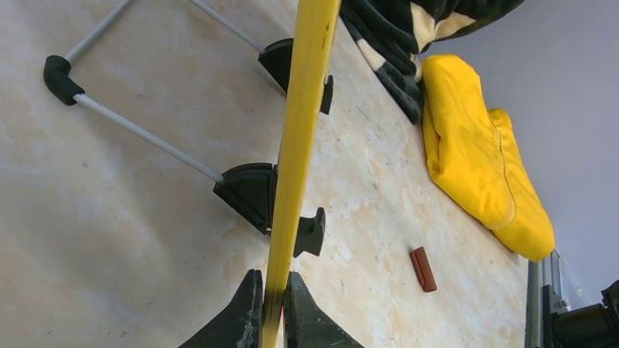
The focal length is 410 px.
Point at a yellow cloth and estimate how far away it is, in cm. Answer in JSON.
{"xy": [476, 169], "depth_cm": 52.4}
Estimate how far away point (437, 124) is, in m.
0.54
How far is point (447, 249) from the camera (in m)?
0.45
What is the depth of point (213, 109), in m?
0.27
